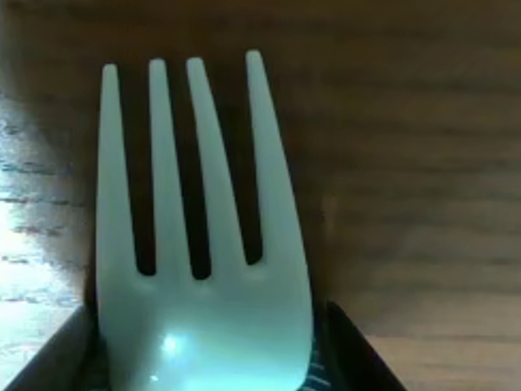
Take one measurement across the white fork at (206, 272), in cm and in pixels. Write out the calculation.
True size ≈ 2.5 cm
Edge pixels: (97, 283), (304, 264)
Size in the image = √((304 - 97)² + (283 - 264)²) = 208 px
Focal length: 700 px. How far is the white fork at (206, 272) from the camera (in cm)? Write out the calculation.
Distance from the camera = focal length × true size / size in the image = 700 × 2.5 / 208 = 8.4 cm
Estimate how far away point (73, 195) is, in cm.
8.4
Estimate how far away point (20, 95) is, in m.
0.08
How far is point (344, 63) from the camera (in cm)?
7.6
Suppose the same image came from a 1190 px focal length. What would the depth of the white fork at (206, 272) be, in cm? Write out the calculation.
Distance from the camera = focal length × true size / size in the image = 1190 × 2.5 / 208 = 14.3 cm
